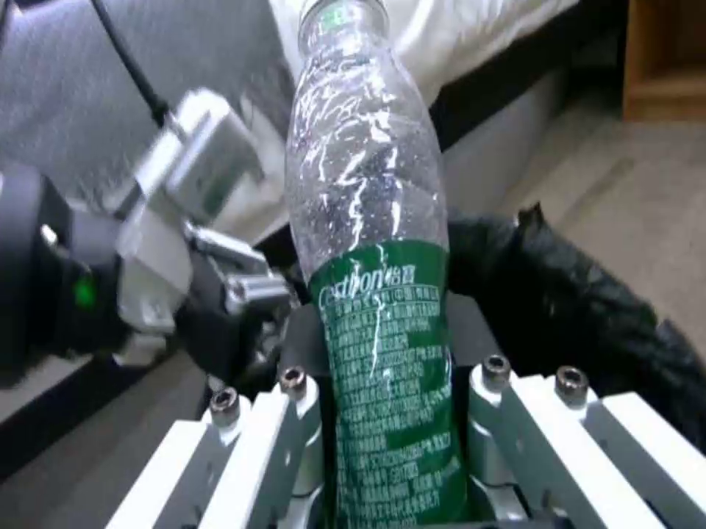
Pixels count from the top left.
The spot at x=618, y=364 appears at a camera distance of 16.5 centimeters.
The distance from the camera to the spot at x=651, y=369 is 15.3 centimeters.
In camera coordinates, the spot at x=675, y=260 has a depth of 64.6 centimeters.
The distance from the camera to the spot at x=537, y=34 comes out to 90.7 centimeters.
The depth of the spot at x=630, y=326 is 16.4 centimeters.
In the real scene, the spot at x=630, y=326 and the spot at x=618, y=364 are separated by 1.4 centimeters, point to point.
Of the spot at x=79, y=182 and the spot at x=597, y=146, the more distant from the viewpoint is the spot at x=597, y=146.
